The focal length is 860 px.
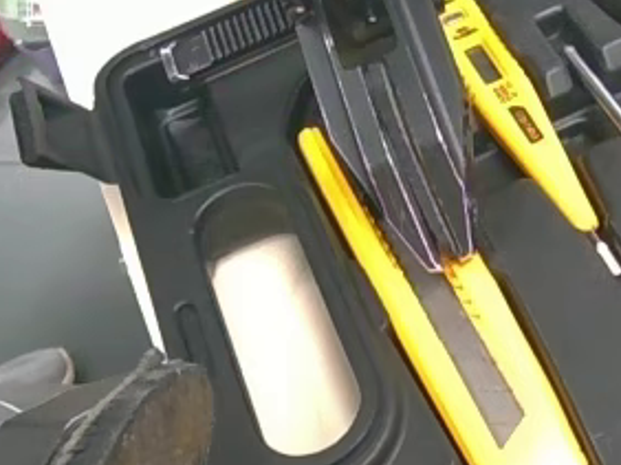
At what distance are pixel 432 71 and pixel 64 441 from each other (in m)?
0.156

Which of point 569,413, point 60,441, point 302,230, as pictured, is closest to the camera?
point 60,441

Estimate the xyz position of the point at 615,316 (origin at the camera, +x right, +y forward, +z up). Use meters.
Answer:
(0.072, 0.198, -0.019)

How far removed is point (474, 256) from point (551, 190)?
2.9 cm

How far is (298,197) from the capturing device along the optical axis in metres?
0.246

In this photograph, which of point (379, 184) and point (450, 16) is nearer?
point (379, 184)

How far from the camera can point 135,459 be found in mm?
80

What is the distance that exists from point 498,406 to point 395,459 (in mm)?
27

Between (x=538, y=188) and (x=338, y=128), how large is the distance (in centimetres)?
5.4

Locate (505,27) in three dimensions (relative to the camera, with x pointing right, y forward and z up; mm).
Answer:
(58, 262, 62)

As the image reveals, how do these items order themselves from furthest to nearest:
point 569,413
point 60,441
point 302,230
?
point 302,230, point 569,413, point 60,441

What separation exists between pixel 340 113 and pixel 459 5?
2.82 inches

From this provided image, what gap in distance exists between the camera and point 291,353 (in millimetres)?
234

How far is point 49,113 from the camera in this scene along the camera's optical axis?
0.869 ft

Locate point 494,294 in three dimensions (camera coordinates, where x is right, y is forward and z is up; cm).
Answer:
(4.5, 21.0, -1.5)

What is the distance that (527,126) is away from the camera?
238 millimetres

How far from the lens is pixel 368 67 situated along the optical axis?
220 millimetres

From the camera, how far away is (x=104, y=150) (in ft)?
0.874

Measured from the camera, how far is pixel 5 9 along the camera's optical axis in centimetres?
142.9

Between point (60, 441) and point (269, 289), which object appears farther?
point (269, 289)

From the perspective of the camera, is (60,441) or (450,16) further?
(450,16)

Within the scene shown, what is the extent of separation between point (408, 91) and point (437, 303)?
0.052 metres

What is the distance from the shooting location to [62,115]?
266 mm
